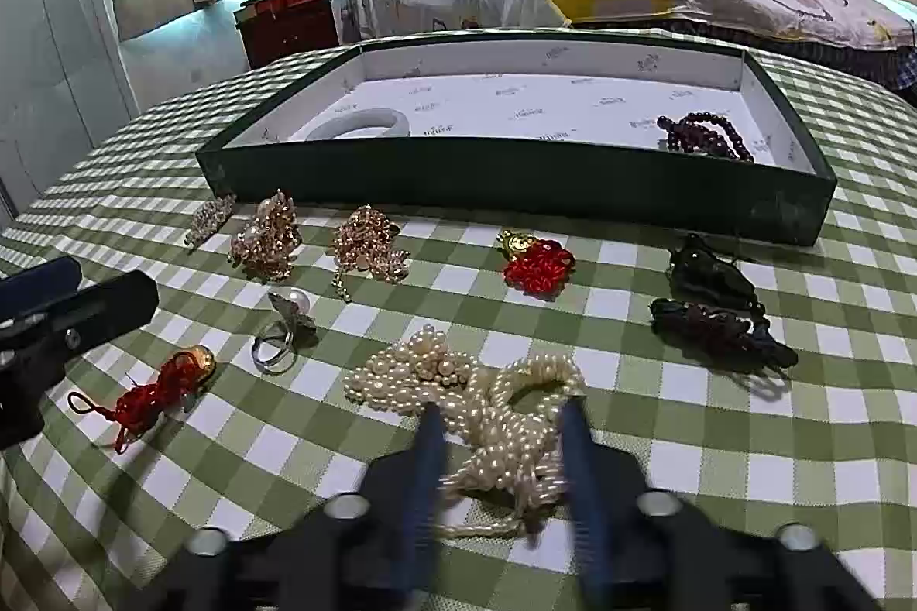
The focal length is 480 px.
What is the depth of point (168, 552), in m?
0.101
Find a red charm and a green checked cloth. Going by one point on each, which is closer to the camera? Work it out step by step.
Red charm: pixel (546, 262), depth ~ 16.9 cm
Green checked cloth: pixel (891, 434), depth ~ 10.8 cm
Compare the depths: 10.8 < 16.9
Closer: green checked cloth
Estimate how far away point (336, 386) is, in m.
0.146
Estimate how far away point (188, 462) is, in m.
0.125
